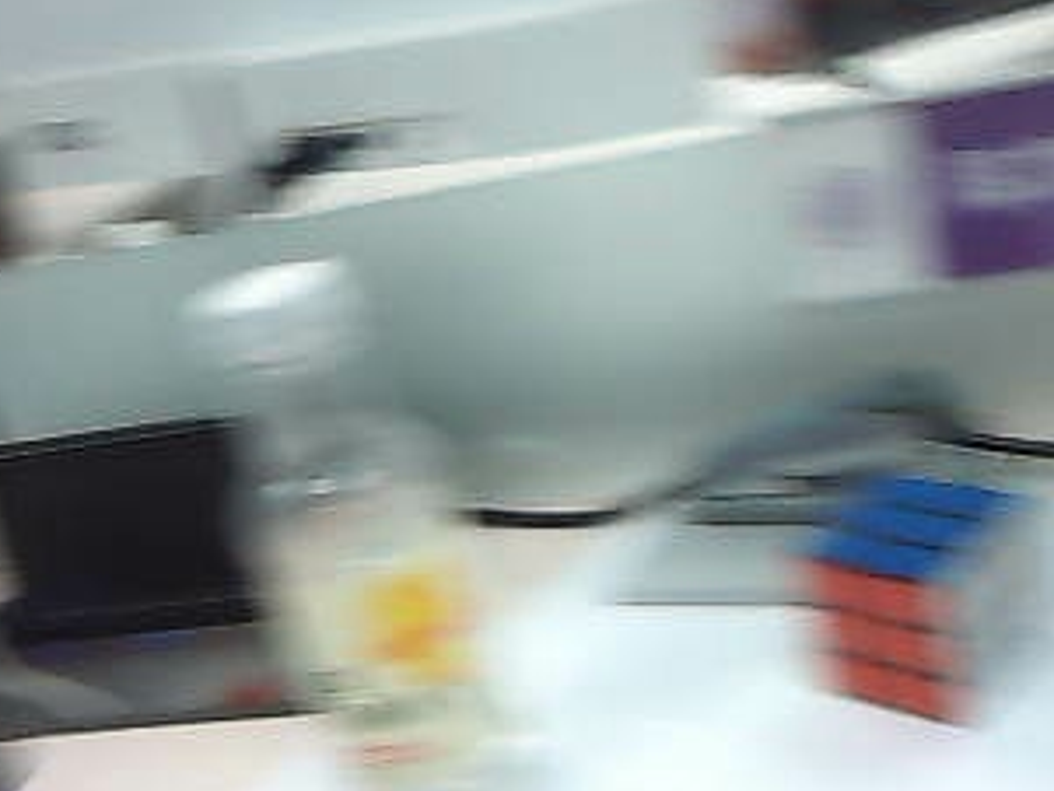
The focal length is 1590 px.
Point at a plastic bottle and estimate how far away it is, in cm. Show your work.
Location: (348, 502)
Endpoints: (255, 563), (449, 513)
Apparent size = sqrt((449 - 255)**2 + (563 - 513)**2) = 200 px
Actual size ~ 6.9 cm
Distance from the camera = focal length * actual size / apparent size = 1590 * 6.9 / 200 = 54.9 cm
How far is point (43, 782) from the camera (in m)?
0.653
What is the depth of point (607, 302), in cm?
71.8
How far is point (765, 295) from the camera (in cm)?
68.9
